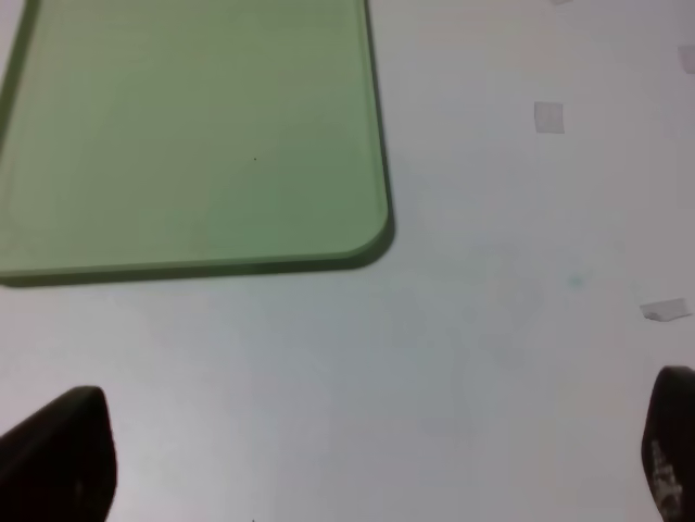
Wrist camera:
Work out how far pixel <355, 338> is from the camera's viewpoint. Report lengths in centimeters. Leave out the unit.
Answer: 39.1
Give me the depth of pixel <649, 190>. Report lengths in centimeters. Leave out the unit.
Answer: 44.7
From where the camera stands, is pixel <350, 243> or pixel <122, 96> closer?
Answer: pixel <350, 243>
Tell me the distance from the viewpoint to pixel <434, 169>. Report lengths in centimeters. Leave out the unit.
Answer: 45.7
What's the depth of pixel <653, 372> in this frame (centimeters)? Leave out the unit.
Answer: 38.1
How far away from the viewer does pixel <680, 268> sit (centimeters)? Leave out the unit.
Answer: 41.7
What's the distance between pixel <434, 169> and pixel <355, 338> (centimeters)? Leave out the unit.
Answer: 13.9
